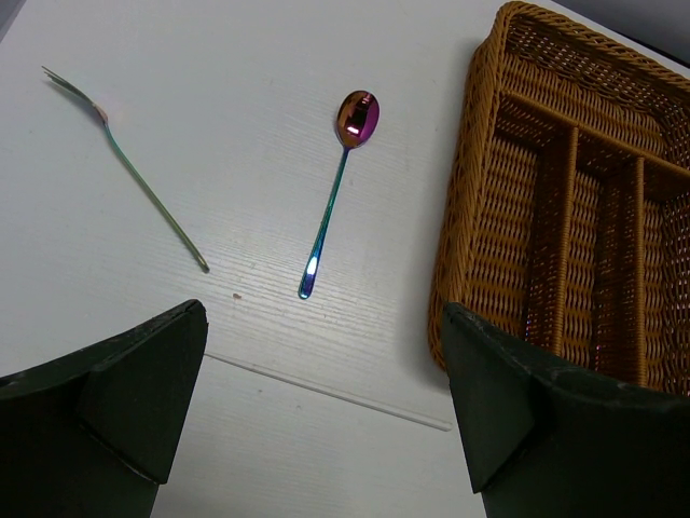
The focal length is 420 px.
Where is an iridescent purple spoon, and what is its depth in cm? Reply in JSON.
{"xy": [358, 113], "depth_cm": 40.7}
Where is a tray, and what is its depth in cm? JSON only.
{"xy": [564, 245], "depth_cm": 38.9}
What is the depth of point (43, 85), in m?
0.36
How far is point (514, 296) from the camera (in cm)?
41.8
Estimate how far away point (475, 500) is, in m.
0.37
